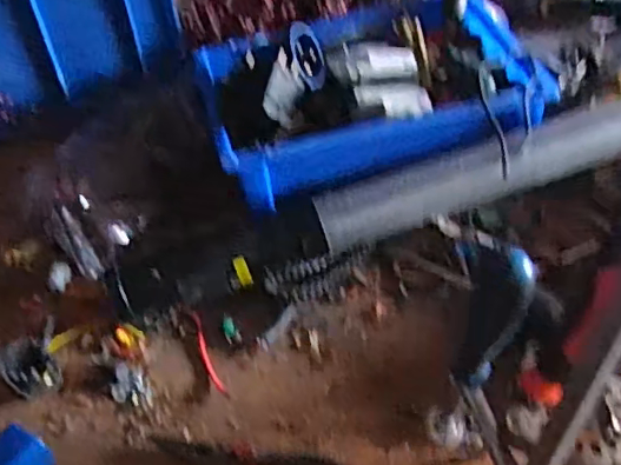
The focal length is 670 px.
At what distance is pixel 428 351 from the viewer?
54.2 centimetres

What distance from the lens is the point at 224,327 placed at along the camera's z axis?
553mm

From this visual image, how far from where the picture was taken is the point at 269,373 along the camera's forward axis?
0.53 m

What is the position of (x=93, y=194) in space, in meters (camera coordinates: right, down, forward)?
(-0.204, -0.034, 0.628)

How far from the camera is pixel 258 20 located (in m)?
0.77

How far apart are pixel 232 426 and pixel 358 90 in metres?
0.31

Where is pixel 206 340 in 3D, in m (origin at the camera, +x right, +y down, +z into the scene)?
(-0.087, 0.091, 0.548)

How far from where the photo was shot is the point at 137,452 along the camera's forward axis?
1.601 feet

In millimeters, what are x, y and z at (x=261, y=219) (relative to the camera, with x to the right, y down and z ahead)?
(-43, -10, 581)

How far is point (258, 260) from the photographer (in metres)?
0.58

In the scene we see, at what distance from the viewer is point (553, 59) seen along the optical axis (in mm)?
703

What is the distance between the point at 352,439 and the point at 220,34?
1.565ft

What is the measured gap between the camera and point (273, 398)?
517 mm

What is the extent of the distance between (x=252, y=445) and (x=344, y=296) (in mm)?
161

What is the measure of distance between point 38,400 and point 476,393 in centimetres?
33.5

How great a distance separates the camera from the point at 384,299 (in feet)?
1.90
